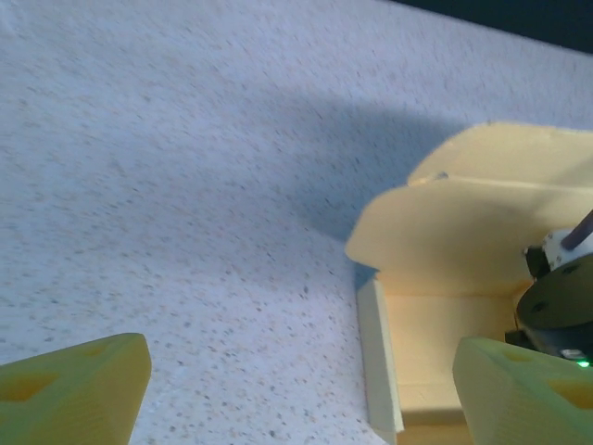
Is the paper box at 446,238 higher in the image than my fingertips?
Yes.
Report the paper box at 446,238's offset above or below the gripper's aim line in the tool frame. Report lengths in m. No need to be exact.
The gripper's vertical error to the paper box at 446,238, expressed in its own frame, is 0.04m down.
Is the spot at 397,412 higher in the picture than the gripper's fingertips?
No.
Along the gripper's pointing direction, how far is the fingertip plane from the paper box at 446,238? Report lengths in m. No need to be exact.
The approach depth from the fingertips to the paper box at 446,238 is about 0.14m.
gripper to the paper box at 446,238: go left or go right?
The paper box at 446,238 is positioned to the gripper's right.
